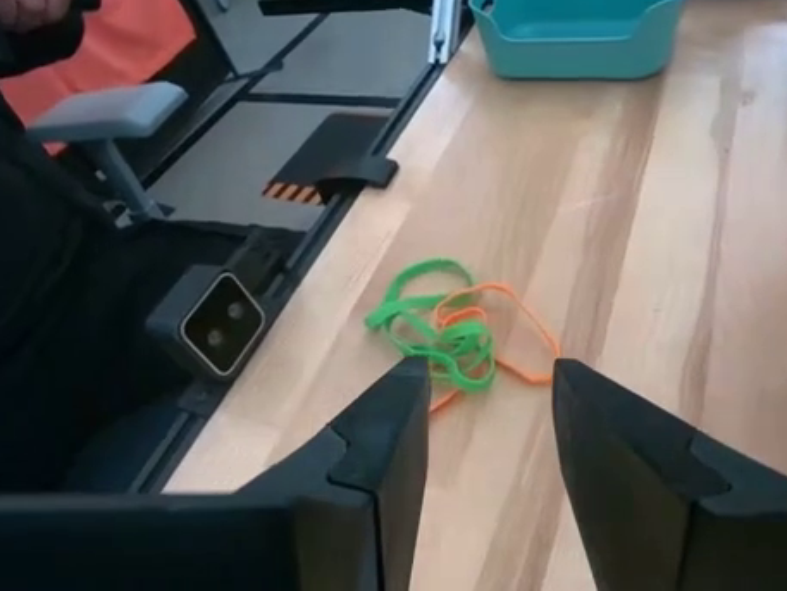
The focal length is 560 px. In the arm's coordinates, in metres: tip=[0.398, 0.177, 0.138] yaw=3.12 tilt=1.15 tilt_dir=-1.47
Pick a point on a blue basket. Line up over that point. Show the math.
Blue basket: at (572, 23)
Spot straight below the gripper: below the image
Offset right in the image: about 0.073 m
Offset up in the image: about 0.428 m
Image right, in the arm's axes = (cos(yaw), sin(yaw)) = (cos(3.12), sin(3.12)) = (-1.000, 0.022)
Image up, in the arm's axes = (-sin(yaw), cos(yaw)) = (-0.022, -1.000)
Move = offset right * image right + offset up * image up = 0.073 * (-1.000, 0.022) + 0.428 * (-0.022, -1.000) = (-0.082, -0.426) m
New position = tip + move = (0.398, 0.177) + (-0.082, -0.426) = (0.316, -0.249) m
Length of the move = sqrt((-0.082)^2 + (-0.426)^2) = 0.434 m
Lined up before moving (within 0.02 m)? 0.434 >= 0.02, so no
